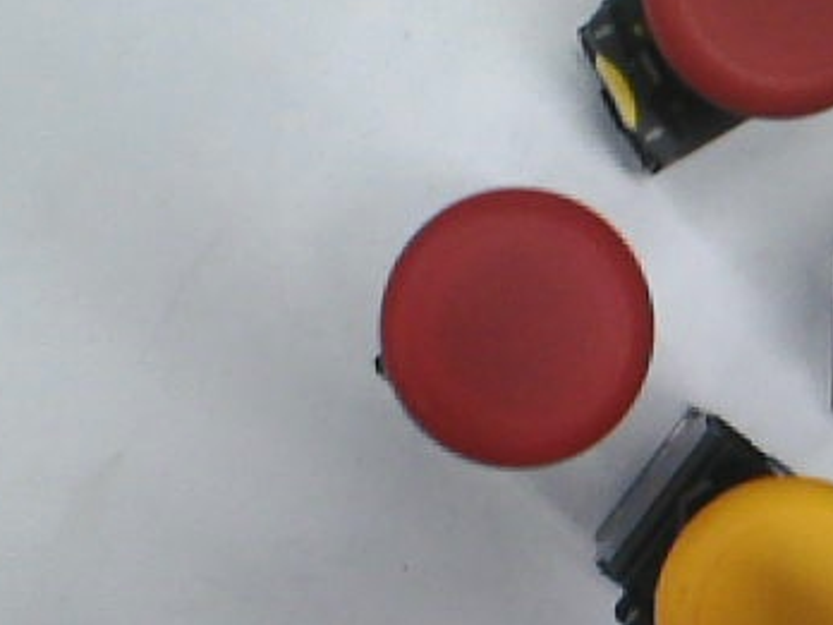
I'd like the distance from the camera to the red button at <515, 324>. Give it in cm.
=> around 16.2 cm
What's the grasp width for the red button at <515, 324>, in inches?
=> around 1.5 in
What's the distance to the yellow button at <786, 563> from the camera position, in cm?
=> around 16.8 cm
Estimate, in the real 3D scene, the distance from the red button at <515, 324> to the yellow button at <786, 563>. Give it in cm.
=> around 5.2 cm
